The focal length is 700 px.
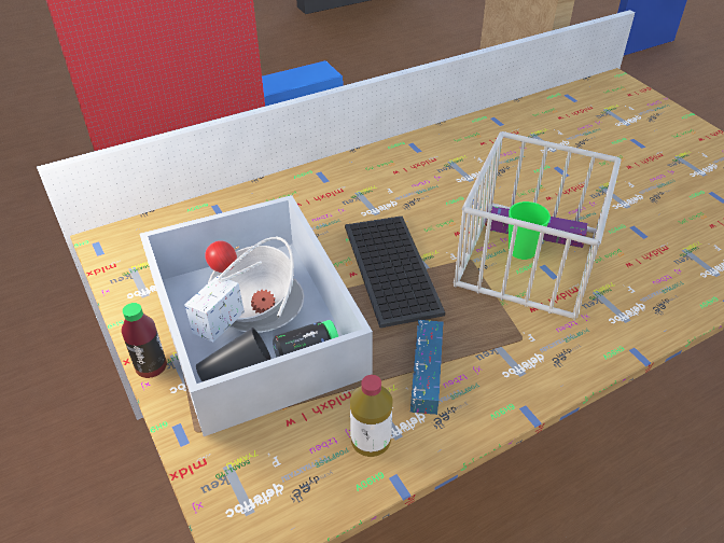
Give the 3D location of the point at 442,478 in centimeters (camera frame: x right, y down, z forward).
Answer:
(12.7, 32.7, 109.4)

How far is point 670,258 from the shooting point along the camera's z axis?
4.786 ft

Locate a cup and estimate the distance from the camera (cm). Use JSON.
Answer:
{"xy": [234, 356], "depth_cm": 113.4}

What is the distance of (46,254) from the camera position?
2475 millimetres

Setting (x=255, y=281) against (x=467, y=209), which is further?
(x=255, y=281)

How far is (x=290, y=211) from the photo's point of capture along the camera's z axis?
1420 mm

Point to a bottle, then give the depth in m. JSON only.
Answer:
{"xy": [371, 417], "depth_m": 1.049}

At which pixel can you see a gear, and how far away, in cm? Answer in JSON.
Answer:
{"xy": [262, 301], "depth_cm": 129.5}

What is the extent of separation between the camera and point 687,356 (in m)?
2.123

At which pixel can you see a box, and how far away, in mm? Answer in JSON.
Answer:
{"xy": [427, 367], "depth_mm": 1197}

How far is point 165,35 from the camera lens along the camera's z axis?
2118 millimetres

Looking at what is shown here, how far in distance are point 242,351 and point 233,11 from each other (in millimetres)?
1411

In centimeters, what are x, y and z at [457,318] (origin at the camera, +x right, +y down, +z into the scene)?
(18.4, 9.0, 133.5)

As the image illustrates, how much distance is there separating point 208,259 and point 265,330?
0.557 ft

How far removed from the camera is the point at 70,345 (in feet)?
7.145

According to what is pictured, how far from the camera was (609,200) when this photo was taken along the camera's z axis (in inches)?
50.13

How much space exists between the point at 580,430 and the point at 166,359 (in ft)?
3.956

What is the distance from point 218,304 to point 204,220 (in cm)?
23.1

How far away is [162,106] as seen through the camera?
7.392 ft

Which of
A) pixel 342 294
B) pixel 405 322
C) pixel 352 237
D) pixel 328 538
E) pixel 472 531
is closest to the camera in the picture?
pixel 328 538

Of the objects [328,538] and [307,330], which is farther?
[307,330]
